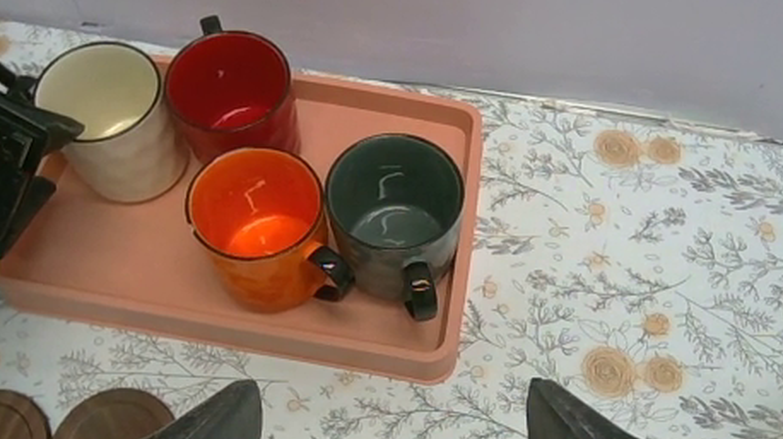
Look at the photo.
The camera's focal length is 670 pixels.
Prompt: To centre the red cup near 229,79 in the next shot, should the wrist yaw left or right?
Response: left

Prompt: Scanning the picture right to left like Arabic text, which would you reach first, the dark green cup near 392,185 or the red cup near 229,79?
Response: the dark green cup

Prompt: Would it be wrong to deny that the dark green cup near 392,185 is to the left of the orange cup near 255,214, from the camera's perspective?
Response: no

